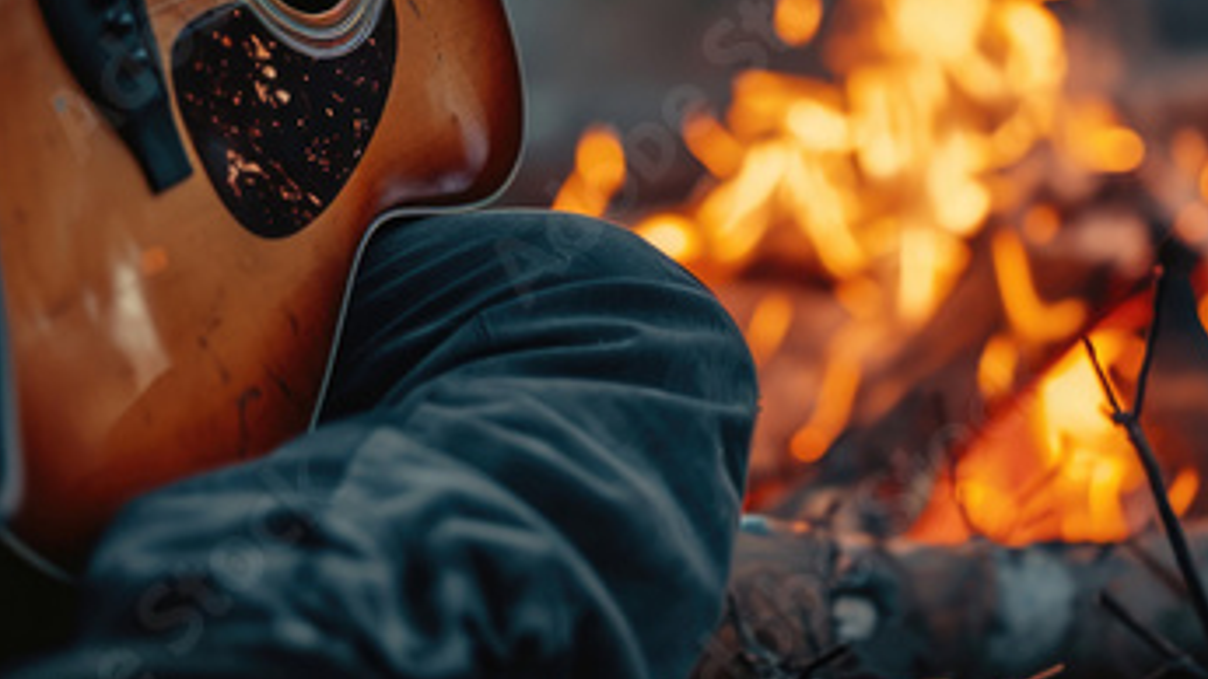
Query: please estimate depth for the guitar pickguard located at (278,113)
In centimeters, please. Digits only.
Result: 111.8
